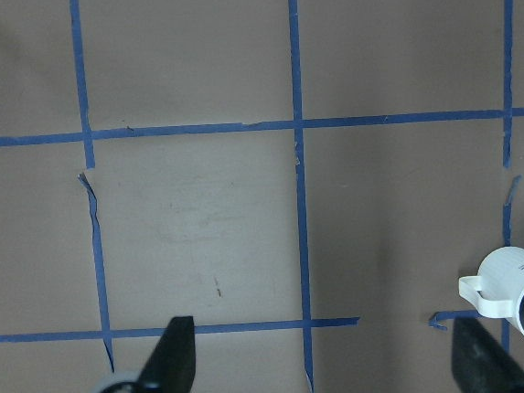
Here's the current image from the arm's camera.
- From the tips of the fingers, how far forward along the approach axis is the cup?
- Still 24.9 cm.
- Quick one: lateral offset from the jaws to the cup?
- Roughly 21.1 cm to the right.
